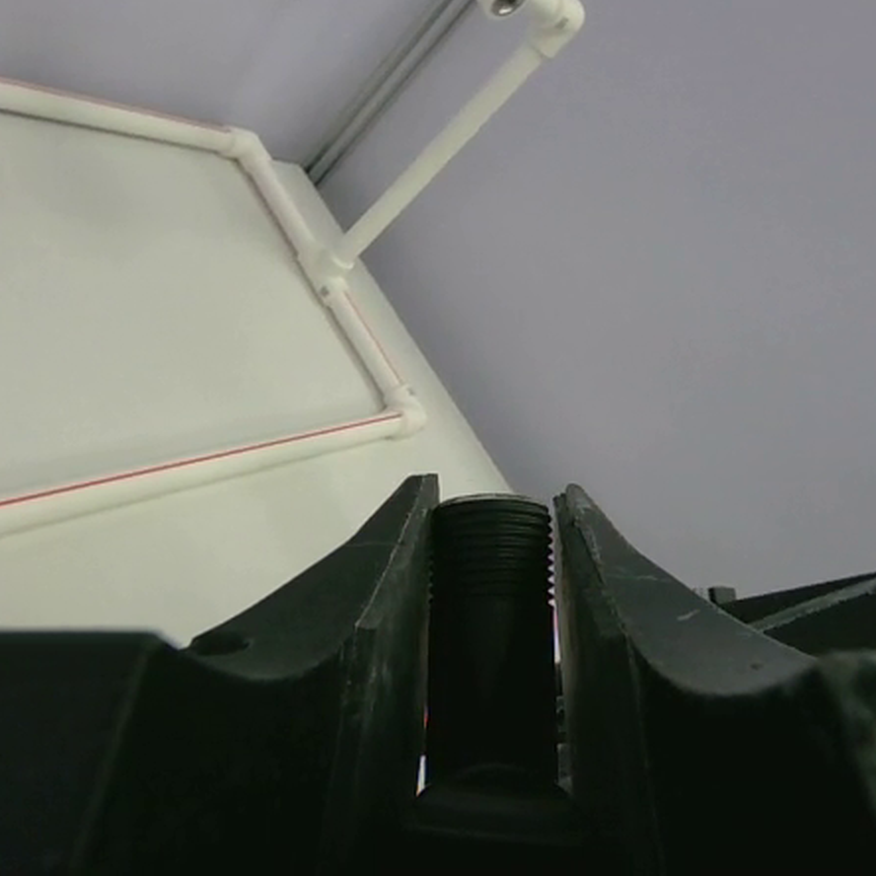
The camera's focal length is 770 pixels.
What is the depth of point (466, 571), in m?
0.126
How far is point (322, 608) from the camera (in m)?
0.086
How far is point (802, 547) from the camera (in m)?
0.792
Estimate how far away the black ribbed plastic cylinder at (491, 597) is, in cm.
12.1
